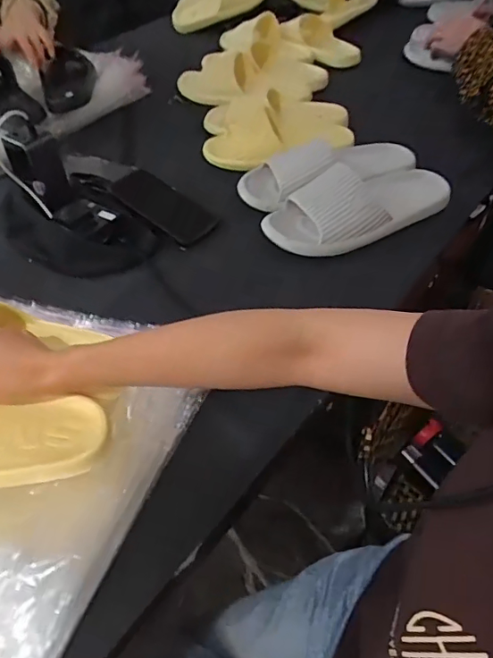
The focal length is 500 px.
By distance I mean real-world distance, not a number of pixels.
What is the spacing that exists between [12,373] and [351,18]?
1.434 m

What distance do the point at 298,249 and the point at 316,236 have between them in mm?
31

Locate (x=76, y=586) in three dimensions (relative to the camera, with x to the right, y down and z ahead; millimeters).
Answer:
(-137, 207, 404)

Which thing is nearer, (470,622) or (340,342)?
(470,622)

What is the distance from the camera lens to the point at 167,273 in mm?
686

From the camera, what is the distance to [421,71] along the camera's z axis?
1379 mm

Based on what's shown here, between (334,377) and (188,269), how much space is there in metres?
0.340

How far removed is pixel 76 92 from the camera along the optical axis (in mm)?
958

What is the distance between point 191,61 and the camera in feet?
4.800

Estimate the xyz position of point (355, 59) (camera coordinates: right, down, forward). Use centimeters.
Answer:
(25.4, -63.0, 117.5)

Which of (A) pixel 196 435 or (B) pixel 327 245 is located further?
(B) pixel 327 245

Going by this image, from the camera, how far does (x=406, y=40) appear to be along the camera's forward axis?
52.44 inches

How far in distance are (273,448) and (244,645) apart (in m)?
0.261

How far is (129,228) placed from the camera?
696 mm

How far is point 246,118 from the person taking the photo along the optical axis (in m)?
0.895

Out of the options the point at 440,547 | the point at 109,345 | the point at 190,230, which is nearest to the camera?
the point at 440,547

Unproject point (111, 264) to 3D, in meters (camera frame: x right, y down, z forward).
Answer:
(-0.181, -0.087, 0.674)

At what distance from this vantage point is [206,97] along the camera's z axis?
1064 mm

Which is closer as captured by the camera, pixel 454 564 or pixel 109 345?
pixel 454 564

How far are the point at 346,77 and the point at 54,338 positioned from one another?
1032 millimetres

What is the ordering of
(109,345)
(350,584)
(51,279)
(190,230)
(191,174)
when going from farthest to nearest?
(191,174)
(190,230)
(51,279)
(350,584)
(109,345)

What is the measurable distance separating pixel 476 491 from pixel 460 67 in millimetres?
1068

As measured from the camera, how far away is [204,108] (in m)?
0.999
